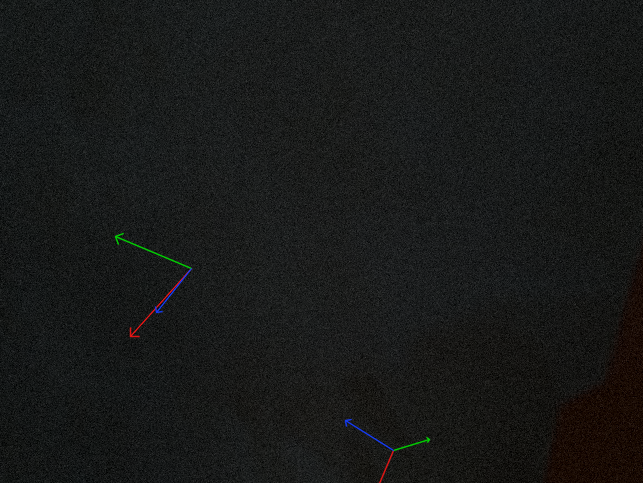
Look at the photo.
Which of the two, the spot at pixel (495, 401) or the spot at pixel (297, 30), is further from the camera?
The spot at pixel (297, 30).
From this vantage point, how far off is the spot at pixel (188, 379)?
162 mm.
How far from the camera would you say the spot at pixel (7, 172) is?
236 mm.
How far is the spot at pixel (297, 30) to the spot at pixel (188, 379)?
73 mm.
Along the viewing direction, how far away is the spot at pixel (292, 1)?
114 mm.
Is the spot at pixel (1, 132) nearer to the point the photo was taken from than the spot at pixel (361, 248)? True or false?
False.
